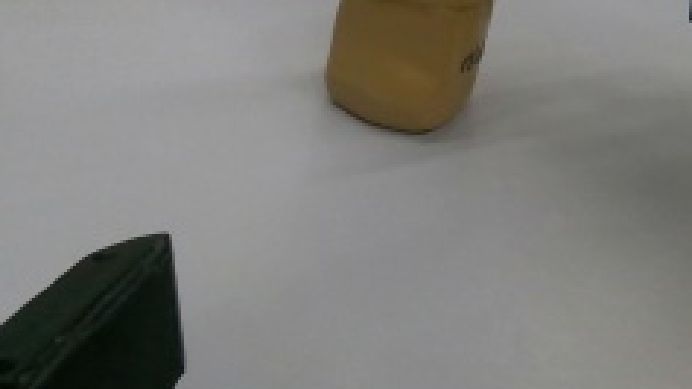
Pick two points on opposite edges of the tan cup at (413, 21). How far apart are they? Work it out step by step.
Physical span ≈ 6.5 cm
Edges: (339, 3), (483, 39)
Apparent span = √((483 - 339)² + (39 - 3)²) = 148 px
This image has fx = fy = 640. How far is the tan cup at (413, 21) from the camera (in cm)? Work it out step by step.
Distance from the camera = focal length × physical span / apparent span = 640 × 6.5 / 148 = 28.1 cm
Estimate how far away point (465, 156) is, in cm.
28.6
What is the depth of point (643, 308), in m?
0.229
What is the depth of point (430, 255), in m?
0.234
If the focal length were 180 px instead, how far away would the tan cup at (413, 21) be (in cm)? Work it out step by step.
Distance from the camera = focal length × physical span / apparent span = 180 × 6.5 / 148 = 7.9 cm
